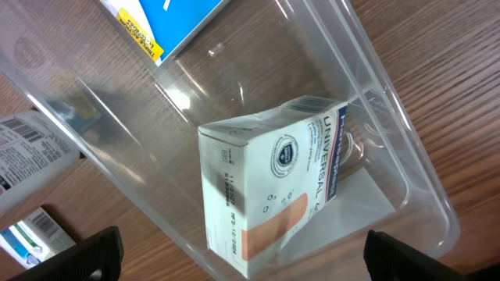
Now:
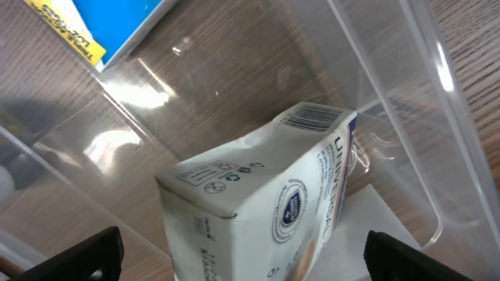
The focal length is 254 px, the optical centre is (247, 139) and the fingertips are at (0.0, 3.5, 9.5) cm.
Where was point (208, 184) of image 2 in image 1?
[232, 131]
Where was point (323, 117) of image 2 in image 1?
[319, 104]
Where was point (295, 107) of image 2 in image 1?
[299, 98]
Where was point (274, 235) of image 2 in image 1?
[272, 168]
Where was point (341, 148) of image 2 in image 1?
[329, 125]
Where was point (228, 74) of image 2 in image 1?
[249, 73]
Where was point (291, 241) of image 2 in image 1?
[286, 180]
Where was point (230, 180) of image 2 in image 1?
[245, 130]
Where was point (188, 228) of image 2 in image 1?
[218, 159]
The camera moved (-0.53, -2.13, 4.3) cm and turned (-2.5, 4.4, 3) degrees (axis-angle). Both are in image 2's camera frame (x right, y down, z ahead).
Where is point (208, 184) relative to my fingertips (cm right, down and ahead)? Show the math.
Same point in image 1: (232, 131)
Lens distortion: small
With the camera's turn undone = (232, 131) rotated by (2.5, -4.4, -3) degrees = (212, 121)
Disparity in y = 121 - 184 = -63 px
Pixels from centre = 121 - 139 = -18 px
Depth = (focal length * move down - pixels from centre * move ahead) / disparity = (254 * (-2.13) - (-18) * 4.3) / (-63) = (-541.02 - (-77.4)) / (-63) = -463.62 / (-63) = 7.4 cm
Right of the camera = (x - centre x) * depth / focal length = (208 - 247) * 7.4 / 254 = -1.1 cm
Down from the camera = (y - centre y) * depth / focal length = (184 - 139) * 7.4 / 254 = 1.3 cm
Offset = (right, down, depth) - fingertips = (-1.1, 1.3, 7.4) - (0.0, 3.5, 9.5) = (-1.1, -2.2, -2.1) cm
Between the fingers? no
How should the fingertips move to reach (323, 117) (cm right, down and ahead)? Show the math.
Same point in image 1: (319, 104)
Lens distortion: small
With the camera's turn undone = (319, 104) rotated by (2.5, -4.4, -3) degrees = (297, 90)
Disparity in y = 90 - 117 = -27 px
Pixels from centre = 90 - 139 = -49 px
Depth = (focal length * move down - pixels from centre * move ahead) / disparity = (254 * (-2.13) - (-49) * 4.3) / (-27) = (-541.02 - (-210.7)) / (-27) = -330.32 / (-27) = 12.2 cm
Right of the camera = (x - centre x) * depth / focal length = (323 - 247) * 12.2 / 254 = 3.7 cm
Down from the camera = (y - centre y) * depth / focal length = (117 - 139) * 12.2 / 254 = -1.1 cm
Offset = (right, down, depth) - fingertips = (3.7, -1.1, 12.2) - (0.0, 3.5, 9.5) = (3.7, -4.6, 2.7) cm
Between the fingers? no
